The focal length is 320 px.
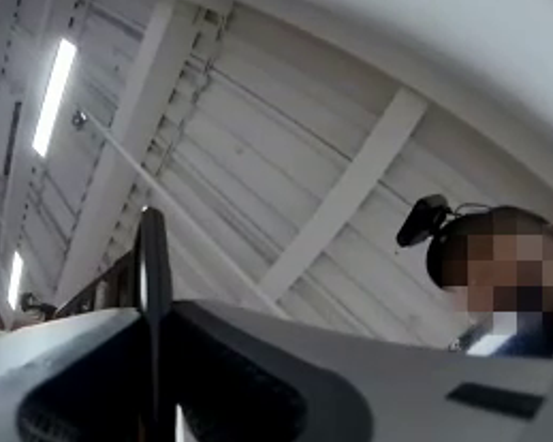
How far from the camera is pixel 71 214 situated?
10.590 ft

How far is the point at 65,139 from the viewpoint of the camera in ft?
9.78

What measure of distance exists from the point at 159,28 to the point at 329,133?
1.37 meters

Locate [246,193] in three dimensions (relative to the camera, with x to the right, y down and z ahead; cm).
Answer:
(-21.0, -19.9, 238.6)

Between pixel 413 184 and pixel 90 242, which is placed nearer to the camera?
pixel 413 184

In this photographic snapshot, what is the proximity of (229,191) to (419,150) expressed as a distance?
1.30m

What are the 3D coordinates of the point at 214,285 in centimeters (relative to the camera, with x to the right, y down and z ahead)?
(-49.1, 54.5, 272.3)

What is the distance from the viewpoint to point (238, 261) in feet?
8.41

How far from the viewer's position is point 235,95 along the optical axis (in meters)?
2.19

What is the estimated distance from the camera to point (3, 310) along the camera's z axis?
11.394 feet

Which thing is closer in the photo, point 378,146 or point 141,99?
point 378,146

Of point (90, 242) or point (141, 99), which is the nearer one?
point (141, 99)

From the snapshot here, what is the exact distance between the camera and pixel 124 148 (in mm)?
2392

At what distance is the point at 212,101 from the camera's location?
7.479 ft

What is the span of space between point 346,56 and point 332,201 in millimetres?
858

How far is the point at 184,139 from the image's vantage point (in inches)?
97.61

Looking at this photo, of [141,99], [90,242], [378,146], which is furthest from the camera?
[90,242]

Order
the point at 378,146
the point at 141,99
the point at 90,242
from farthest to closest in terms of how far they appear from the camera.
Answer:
the point at 90,242, the point at 141,99, the point at 378,146

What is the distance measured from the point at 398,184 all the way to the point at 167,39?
5.835 ft

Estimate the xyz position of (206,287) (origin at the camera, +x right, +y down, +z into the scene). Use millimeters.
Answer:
(-573, 580, 2775)

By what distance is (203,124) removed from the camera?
237.2 centimetres

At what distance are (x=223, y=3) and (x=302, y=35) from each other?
1.869 ft

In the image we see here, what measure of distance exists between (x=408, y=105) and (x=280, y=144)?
0.88 meters
